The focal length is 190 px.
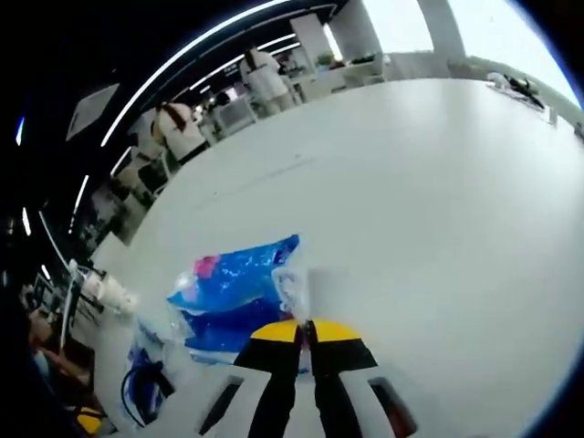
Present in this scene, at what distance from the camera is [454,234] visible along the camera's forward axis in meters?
0.144

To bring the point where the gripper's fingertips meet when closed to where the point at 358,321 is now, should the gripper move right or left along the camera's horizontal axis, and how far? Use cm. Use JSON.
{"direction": "right", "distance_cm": 3.5}

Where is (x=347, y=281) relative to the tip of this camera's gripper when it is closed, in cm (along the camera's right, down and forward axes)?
(3.0, -0.7, 3.6)

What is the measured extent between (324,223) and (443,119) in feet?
1.200

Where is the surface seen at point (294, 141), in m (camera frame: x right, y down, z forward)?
(-0.014, -0.201, 0.426)

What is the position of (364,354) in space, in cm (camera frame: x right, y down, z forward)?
(2.8, 5.5, 6.7)

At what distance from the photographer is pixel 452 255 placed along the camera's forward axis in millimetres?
134

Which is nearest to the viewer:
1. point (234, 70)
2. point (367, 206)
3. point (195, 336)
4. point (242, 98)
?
point (195, 336)

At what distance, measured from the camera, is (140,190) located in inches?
112.43

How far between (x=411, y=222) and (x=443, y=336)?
116 mm

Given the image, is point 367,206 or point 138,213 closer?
point 367,206

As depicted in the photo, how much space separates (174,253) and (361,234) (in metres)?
0.334

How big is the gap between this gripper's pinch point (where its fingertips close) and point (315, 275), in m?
0.054

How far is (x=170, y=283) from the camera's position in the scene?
10.27 inches

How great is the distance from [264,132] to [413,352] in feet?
2.248

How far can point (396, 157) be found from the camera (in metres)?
0.250

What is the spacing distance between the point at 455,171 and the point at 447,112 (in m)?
0.261

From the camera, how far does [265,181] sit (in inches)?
13.55

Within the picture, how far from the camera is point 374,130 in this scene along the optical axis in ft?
1.088

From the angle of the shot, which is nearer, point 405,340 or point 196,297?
point 405,340

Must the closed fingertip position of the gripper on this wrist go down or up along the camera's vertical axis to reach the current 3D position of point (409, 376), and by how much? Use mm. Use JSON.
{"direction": "down", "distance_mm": 51}

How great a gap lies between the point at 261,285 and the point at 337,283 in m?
0.074

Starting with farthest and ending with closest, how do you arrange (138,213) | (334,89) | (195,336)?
(138,213) > (334,89) > (195,336)

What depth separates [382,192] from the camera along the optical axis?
216 millimetres

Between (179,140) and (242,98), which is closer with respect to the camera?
(179,140)

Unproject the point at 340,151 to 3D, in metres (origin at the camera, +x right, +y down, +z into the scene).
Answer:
(0.072, -0.134, 0.318)

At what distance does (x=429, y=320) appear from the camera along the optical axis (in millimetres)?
111
